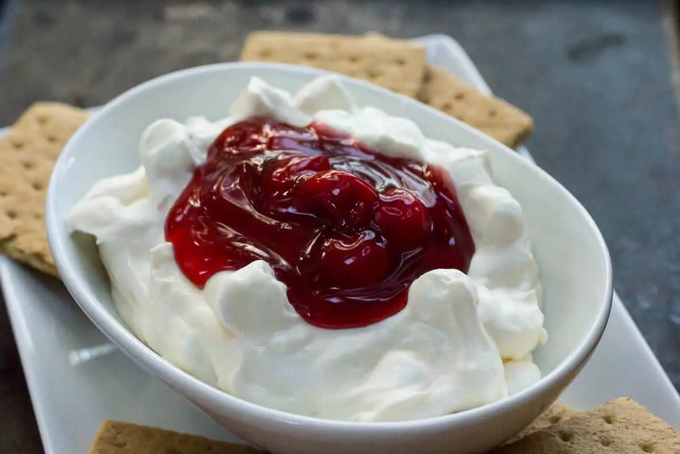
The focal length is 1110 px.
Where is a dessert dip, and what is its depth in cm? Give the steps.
Pixel: (322, 260)
Opposite edges: (87, 195), (543, 321)
Size in pixels = sqrt((543 - 87)**2 + (321 - 195)**2) = 473 px
Physical size ~ 11.9 cm
Distance from the camera = focal length * physical size / size in pixels = 1110 * 11.9 / 473 = 27.9 cm
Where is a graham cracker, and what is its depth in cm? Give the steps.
Pixel: (344, 57)
Opposite edges: (245, 41), (424, 69)
Size in pixels = sqrt((424 - 245)**2 + (69 - 41)**2) = 181 px
Physical size ~ 6.5 cm
Distance from the camera = focal length * physical size / size in pixels = 1110 * 6.5 / 181 = 39.9 cm
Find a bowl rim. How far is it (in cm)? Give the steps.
Pixel: (257, 409)
Opposite edges: (49, 233), (591, 352)
Size in pixels = sqrt((591 - 49)**2 + (352 - 233)**2) = 555 px
Physical size ~ 13.3 cm
Distance from the camera = focal length * physical size / size in pixels = 1110 * 13.3 / 555 = 26.6 cm
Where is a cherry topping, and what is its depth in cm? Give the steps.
Pixel: (317, 221)
Opposite edges: (179, 197), (472, 248)
Size in pixels = sqrt((472 - 179)**2 + (248 - 197)**2) = 297 px
Physical size ~ 7.6 cm
Distance from the camera = focal length * physical size / size in pixels = 1110 * 7.6 / 297 = 28.4 cm
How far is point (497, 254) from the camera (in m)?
0.290
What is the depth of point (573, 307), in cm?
29.3
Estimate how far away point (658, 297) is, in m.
0.383
